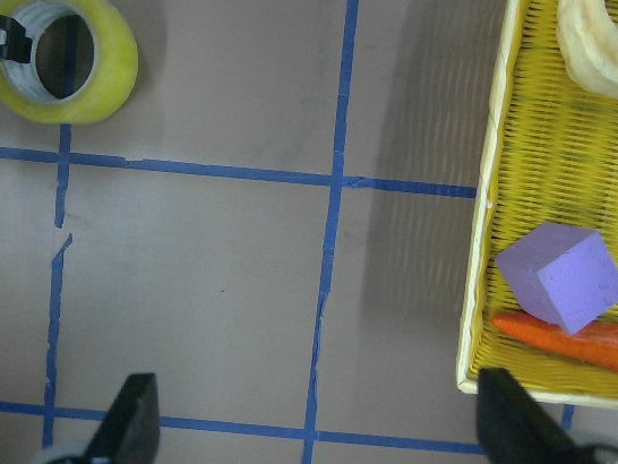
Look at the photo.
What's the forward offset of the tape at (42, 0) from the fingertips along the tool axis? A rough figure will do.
Around 28 cm forward.
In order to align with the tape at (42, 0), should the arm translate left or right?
Left for the tape at (42, 0).
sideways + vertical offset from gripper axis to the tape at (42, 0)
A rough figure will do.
You'd move 20 cm left and 18 cm up.
